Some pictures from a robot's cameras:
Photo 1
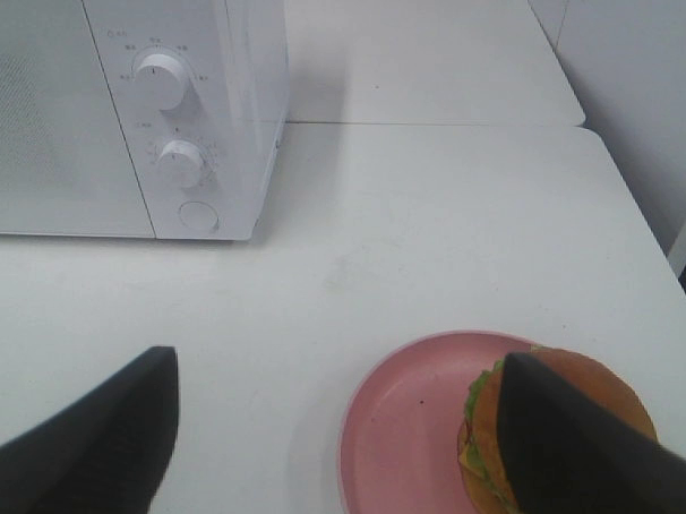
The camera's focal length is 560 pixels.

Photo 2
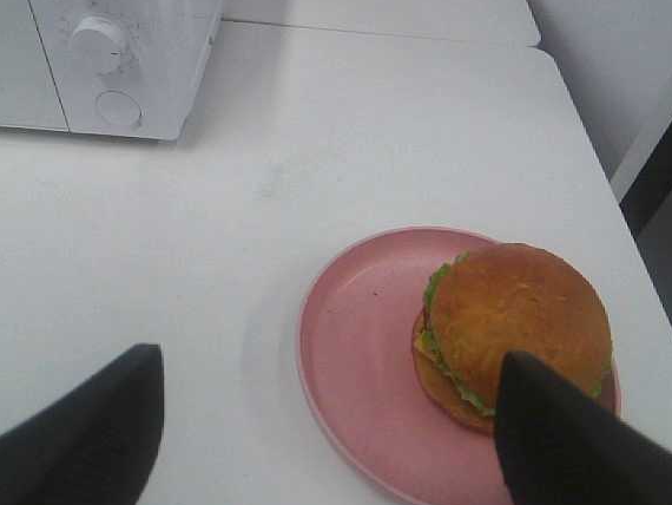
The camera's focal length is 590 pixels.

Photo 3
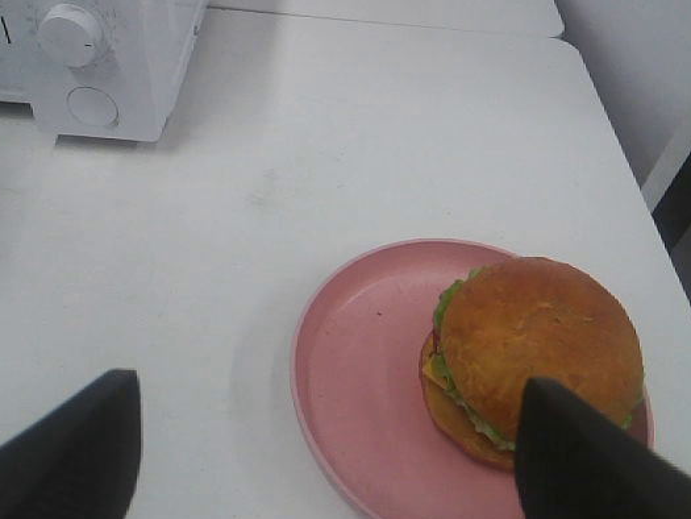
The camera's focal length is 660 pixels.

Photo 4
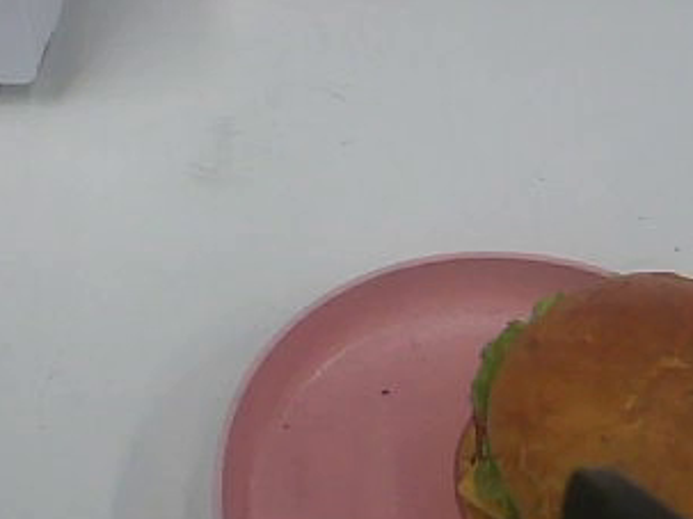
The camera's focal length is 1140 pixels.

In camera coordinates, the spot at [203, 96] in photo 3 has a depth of 0.58 meters.
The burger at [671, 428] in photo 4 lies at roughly 0.30 meters from the camera.
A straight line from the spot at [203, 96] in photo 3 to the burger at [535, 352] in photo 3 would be 0.39 meters long.
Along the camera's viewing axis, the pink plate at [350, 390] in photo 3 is 0.39 meters out.
